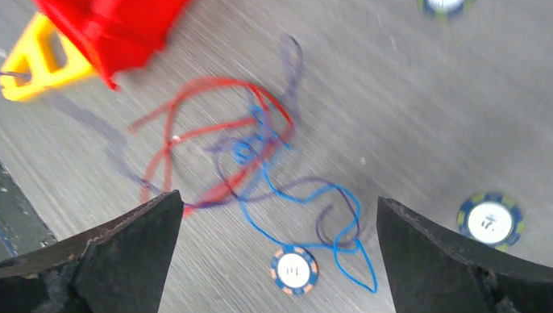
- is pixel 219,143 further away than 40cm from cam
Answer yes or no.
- no
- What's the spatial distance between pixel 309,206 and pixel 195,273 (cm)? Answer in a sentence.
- As the crow flies, pixel 309,206 to pixel 195,273 is 12.9cm.
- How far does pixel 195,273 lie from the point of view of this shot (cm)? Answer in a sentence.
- The camera sees pixel 195,273 at a depth of 32.3cm.
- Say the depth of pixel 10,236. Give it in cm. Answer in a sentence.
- From the lens, pixel 10,236 is about 41.7cm away.
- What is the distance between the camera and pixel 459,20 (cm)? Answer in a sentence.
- From where the picture was taken, pixel 459,20 is about 24.4cm away.
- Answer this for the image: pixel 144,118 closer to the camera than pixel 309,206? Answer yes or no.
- no
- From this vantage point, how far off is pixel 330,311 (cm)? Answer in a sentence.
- The distance from the camera to pixel 330,311 is 27.7cm.
